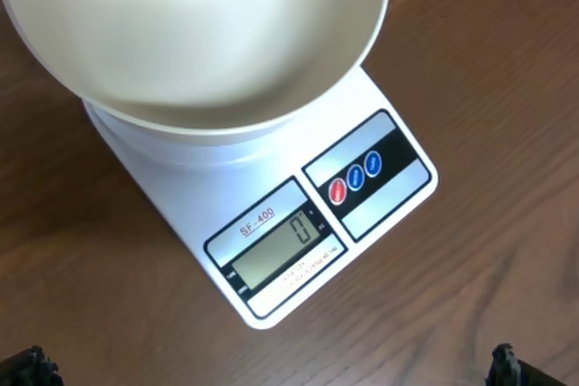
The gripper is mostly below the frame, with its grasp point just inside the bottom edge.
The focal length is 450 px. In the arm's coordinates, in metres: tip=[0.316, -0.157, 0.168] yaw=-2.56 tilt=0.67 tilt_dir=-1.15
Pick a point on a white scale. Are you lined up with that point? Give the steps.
White scale: at (279, 202)
Spot straight below the gripper: (235, 339)
Error right in the picture ≈ 0.022 m
Error up in the picture ≈ 0.079 m
Picture right, in the arm's axes = (cos(yaw), sin(yaw)) = (cos(-2.56), sin(-2.56)) = (-0.836, -0.549)
Picture up, in the arm's axes = (-sin(yaw), cos(yaw)) = (0.549, -0.836)
Move = error right * picture right + error up * picture up = 0.022 * (-0.836, -0.549) + 0.079 * (0.549, -0.836) = (0.025, -0.078) m
Target = tip + move = (0.316, -0.157) + (0.025, -0.078) = (0.341, -0.235) m
Distance to move = sqrt(0.025^2 + (-0.078)^2) = 0.082 m
Lined up (within 0.02 m)? 0.082 >= 0.02, so no
